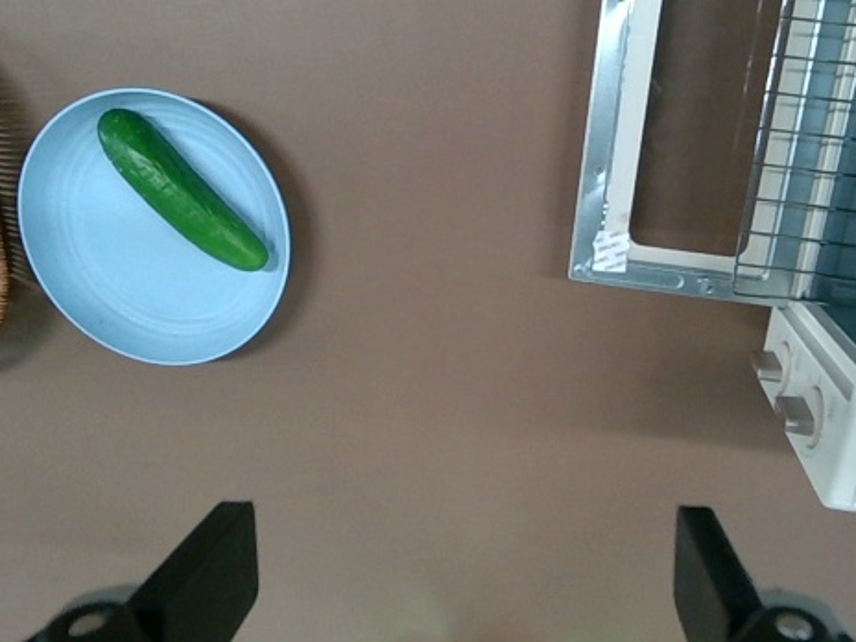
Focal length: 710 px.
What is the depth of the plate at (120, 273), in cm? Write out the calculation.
Actual size ≈ 22.6 cm
Edge pixels: (49, 121), (257, 329)
Apparent size = √((257 − 49)² + (329 − 121)²) = 294 px
Distance = focal length × actual size ÷ apparent size = 710 × 22.6 ÷ 294 = 54.6 cm
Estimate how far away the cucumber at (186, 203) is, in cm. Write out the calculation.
Actual size ≈ 15.9 cm
Edge pixels: (103, 114), (249, 270)
Apparent size = √((249 − 103)² + (270 − 114)²) = 214 px
Distance = focal length × actual size ÷ apparent size = 710 × 15.9 ÷ 214 = 52.8 cm
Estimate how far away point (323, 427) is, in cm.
63.2
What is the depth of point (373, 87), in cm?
55.1
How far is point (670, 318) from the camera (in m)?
0.583
